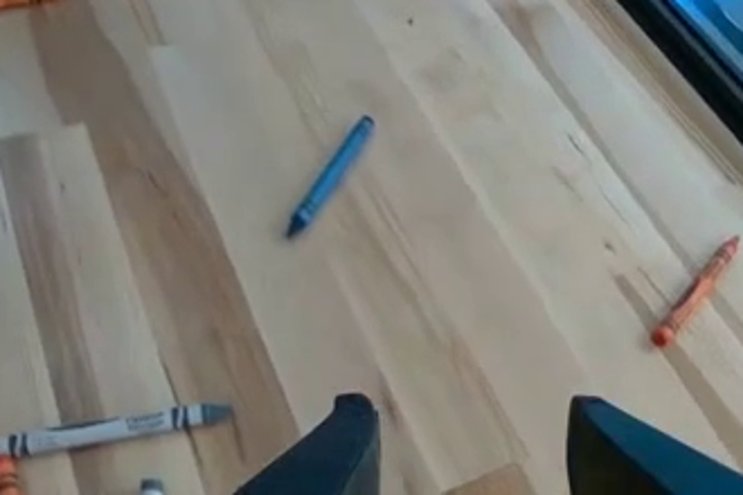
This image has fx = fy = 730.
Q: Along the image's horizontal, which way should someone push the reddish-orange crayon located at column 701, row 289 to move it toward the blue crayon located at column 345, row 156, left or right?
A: left
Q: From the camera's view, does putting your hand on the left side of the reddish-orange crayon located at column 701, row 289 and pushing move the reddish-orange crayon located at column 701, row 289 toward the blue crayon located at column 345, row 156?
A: no
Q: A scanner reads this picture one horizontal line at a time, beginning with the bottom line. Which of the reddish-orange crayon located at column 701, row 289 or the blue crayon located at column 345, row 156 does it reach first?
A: the reddish-orange crayon
